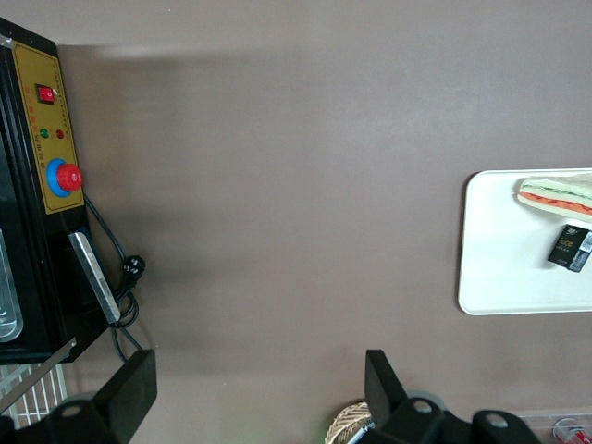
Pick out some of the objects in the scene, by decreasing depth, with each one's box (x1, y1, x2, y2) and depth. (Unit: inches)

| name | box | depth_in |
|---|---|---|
| white wire rack | [0, 339, 76, 428] | 25.2 |
| white tray | [459, 168, 592, 315] | 24.3 |
| small black box | [548, 225, 592, 272] | 22.5 |
| sandwich | [517, 173, 592, 222] | 20.8 |

